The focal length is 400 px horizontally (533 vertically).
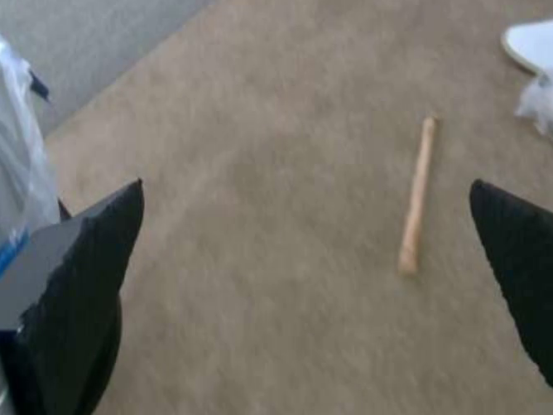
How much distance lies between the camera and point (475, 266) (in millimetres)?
538

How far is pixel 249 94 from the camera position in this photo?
816mm

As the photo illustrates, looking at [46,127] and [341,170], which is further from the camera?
[46,127]

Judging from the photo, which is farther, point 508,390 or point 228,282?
point 228,282

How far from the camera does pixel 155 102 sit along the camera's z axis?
85.1 cm

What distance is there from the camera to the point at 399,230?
58.6 centimetres

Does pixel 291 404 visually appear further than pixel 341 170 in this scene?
No

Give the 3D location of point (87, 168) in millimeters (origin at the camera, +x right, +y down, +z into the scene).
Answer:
(-367, -57, 766)

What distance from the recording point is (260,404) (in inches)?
19.04

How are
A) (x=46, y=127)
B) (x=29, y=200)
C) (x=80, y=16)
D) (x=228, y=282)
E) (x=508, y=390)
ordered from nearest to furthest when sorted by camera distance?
(x=29, y=200), (x=508, y=390), (x=228, y=282), (x=46, y=127), (x=80, y=16)

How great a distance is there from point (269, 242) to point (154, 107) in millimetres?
397

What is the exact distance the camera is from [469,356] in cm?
47.6

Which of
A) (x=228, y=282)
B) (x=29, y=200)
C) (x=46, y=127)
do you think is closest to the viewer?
(x=29, y=200)

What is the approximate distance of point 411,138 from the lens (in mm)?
683

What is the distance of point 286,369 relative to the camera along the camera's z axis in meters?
0.50

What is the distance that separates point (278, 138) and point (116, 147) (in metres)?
0.33

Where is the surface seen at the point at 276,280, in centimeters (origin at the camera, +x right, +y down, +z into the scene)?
(-0.1, 7.8, 57.3)

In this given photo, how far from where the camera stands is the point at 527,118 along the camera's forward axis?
2.178 ft

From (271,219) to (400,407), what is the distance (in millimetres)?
280

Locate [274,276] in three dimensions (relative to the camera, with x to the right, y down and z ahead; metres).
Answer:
(-0.003, 0.074, 0.576)

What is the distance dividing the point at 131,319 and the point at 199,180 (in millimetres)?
218

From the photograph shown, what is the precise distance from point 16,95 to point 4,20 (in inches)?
45.62

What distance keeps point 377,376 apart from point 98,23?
1027mm
